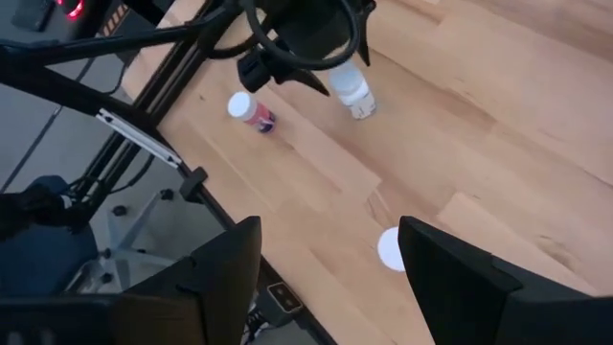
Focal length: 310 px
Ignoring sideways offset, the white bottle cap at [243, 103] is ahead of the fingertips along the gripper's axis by 34.2cm.
